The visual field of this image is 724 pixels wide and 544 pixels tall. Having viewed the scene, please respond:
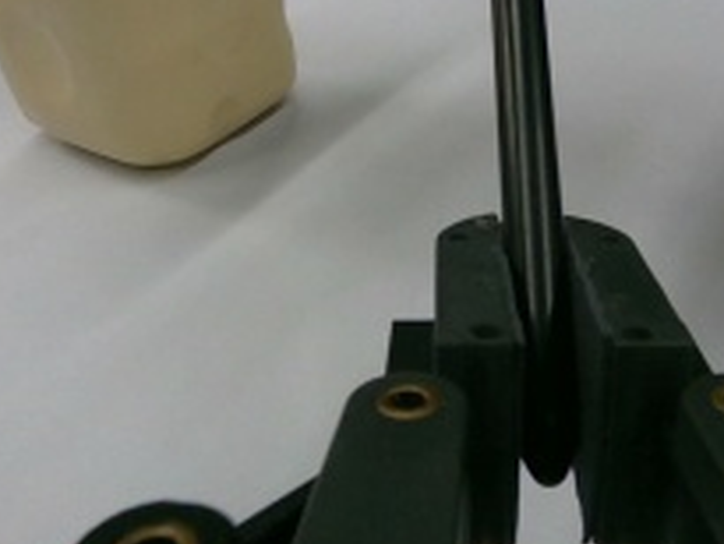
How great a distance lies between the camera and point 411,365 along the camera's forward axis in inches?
3.37

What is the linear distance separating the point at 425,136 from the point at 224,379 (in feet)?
0.41

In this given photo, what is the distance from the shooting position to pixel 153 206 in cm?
26.2

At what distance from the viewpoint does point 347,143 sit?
281 millimetres

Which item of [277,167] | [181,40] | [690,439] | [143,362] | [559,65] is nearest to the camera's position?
[690,439]

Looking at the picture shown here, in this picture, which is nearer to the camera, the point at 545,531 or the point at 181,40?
the point at 545,531

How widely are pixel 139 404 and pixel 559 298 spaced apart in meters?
0.13

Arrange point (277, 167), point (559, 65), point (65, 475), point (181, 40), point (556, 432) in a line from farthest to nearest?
point (559, 65) → point (277, 167) → point (181, 40) → point (65, 475) → point (556, 432)

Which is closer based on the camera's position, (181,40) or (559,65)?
(181,40)

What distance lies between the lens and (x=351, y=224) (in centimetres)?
24.4

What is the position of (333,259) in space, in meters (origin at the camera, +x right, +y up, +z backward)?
(-0.008, 0.004, -0.231)

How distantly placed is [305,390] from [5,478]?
6.8 centimetres

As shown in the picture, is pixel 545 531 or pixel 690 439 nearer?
pixel 690 439

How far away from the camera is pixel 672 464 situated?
7.3cm

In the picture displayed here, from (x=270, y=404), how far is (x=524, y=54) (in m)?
0.12

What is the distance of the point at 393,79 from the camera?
1.034 ft

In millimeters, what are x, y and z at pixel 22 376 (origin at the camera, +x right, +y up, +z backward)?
(-85, -26, -209)

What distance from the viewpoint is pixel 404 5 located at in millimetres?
375

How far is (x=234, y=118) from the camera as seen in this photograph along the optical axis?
28.0 cm

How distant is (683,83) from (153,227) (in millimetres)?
208

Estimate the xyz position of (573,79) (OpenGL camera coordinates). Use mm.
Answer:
(87, 79, -302)

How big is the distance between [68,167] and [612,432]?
0.829 ft

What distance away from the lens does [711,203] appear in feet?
0.76
